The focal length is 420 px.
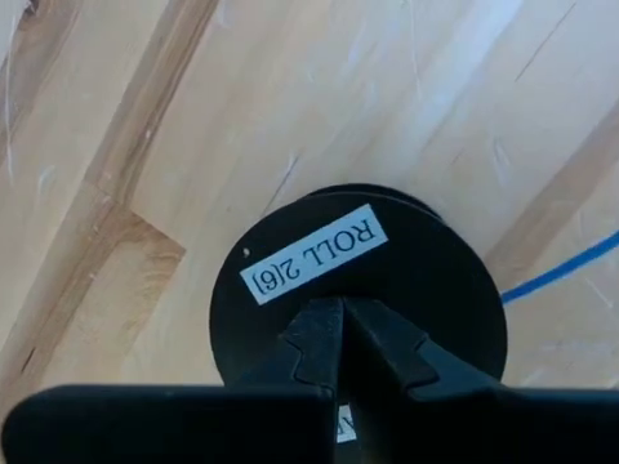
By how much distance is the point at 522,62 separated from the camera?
116mm

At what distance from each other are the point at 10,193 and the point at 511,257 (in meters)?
0.163

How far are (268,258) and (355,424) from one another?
4.1 centimetres

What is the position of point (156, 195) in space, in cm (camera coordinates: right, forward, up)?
(-4.9, 13.2, 1.2)

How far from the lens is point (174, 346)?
13.6 cm

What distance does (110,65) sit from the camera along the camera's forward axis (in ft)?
0.424

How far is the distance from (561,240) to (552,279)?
0.011 meters

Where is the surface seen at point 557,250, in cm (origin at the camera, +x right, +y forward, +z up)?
(7.0, 12.0, -0.5)

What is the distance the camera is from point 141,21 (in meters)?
0.127

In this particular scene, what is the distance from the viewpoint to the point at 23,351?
0.471ft

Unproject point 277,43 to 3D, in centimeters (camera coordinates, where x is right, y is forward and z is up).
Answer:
(-0.9, 12.3, 5.6)

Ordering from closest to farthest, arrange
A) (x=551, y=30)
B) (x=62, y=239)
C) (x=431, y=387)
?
(x=431, y=387) < (x=551, y=30) < (x=62, y=239)

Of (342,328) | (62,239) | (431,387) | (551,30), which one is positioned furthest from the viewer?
(62,239)

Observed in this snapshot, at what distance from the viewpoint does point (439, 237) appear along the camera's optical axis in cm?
9.5

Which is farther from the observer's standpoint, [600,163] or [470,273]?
[600,163]

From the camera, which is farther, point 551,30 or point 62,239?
point 62,239

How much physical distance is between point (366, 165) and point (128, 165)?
7.6 cm

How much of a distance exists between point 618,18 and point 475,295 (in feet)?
0.277

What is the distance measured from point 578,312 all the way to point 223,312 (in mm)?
99

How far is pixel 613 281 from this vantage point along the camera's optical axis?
0.390 feet

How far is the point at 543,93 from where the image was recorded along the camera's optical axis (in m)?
0.116

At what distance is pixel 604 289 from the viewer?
0.119 m

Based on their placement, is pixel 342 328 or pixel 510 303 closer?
pixel 342 328
